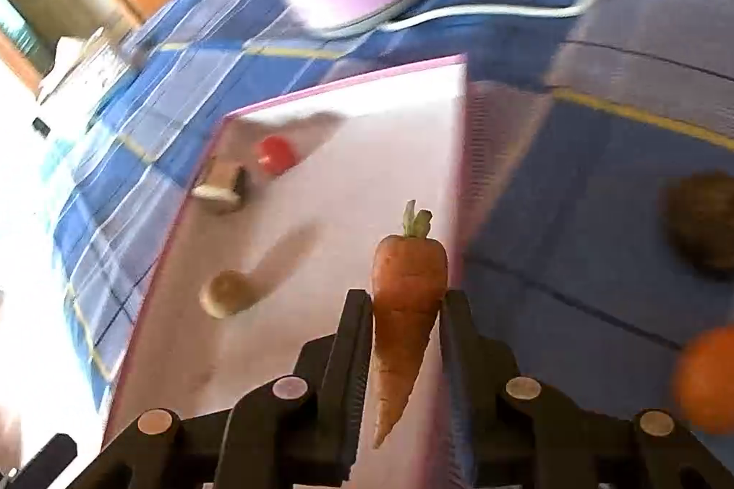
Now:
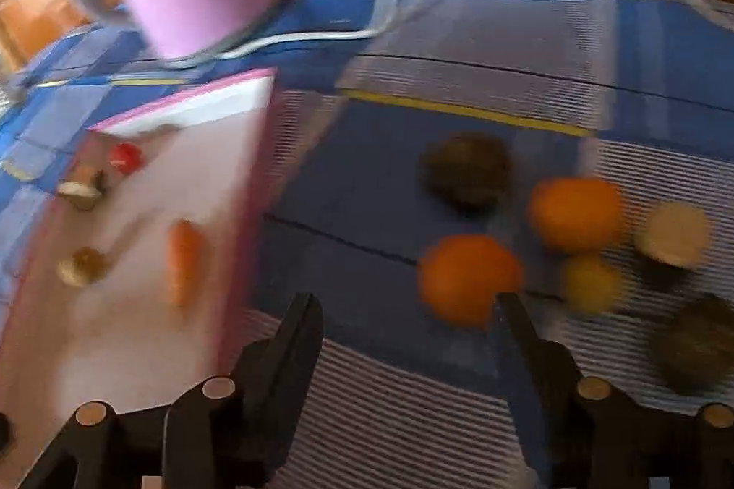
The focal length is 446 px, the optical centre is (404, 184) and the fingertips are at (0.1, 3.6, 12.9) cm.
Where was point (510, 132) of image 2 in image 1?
out of view
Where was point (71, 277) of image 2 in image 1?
[211, 307]
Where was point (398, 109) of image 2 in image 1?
[619, 121]
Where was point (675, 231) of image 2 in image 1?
out of view
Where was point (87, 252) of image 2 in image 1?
[229, 277]
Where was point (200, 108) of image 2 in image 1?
[368, 96]
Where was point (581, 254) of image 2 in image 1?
out of view
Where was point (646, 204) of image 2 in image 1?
out of view
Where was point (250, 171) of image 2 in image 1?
[447, 186]
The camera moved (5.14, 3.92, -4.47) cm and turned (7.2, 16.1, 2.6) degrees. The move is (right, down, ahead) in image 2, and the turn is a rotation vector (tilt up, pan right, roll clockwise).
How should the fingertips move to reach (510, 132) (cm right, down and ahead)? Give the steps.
In image 1: out of view, so can't triangulate
Depth ≈ 25.2 cm
Right of the camera ≈ 6.2 cm
Down from the camera ≈ -3.0 cm
Offset = (right, down, depth) - fingertips = (6.2, -3.0, 25.2) - (0.1, 3.6, 12.9) = (6.1, -6.6, 12.3) cm
Would closing now pinch that exact spot? no
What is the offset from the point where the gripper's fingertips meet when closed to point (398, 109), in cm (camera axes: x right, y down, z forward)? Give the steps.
In image 1: (619, 121)
Lens distortion: too large to triangulate
Depth ≈ 28.1 cm
Right of the camera = (x - centre x) × depth / focal length = (398 - 404) × 28.1 / 446 = -0.4 cm
Down from the camera = (y - centre y) × depth / focal length = (109 - 184) × 28.1 / 446 = -4.7 cm
Offset = (right, down, depth) - fingertips = (-0.4, -4.7, 28.1) - (0.1, 3.6, 12.9) = (-0.5, -8.3, 15.2) cm
Would closing now pinch that exact spot? no
